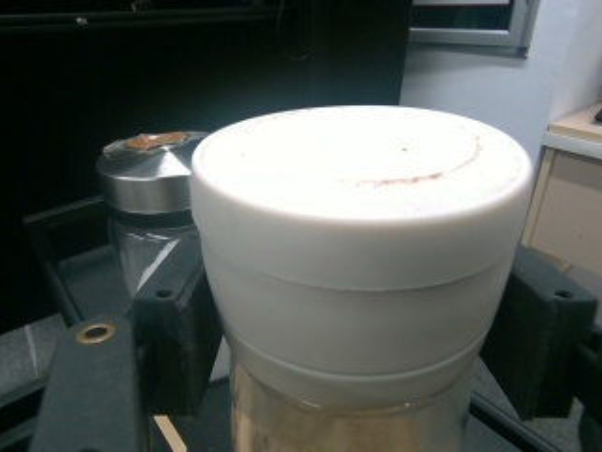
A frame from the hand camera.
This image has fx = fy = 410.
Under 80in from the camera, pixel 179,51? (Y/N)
Y.
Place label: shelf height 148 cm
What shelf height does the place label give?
148 cm
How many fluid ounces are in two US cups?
16 fluid ounces
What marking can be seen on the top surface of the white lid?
There is a curved, reddish-brown smudge on it.
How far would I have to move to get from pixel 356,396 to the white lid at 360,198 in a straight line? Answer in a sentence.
The distance of pixel 356,396 from the white lid at 360,198 is about 1.4in.
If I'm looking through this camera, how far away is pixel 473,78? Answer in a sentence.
Along the camera's viewing axis, pixel 473,78 is 51.4in out.
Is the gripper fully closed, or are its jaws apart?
Jaws apart, open around the container
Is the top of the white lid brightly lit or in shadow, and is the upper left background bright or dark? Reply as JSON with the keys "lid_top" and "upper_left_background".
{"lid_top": "brightly lit", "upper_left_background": "dark"}
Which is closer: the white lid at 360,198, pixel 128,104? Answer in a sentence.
Checking the white lid at 360,198 against pixel 128,104, the one with less depth is the white lid at 360,198.
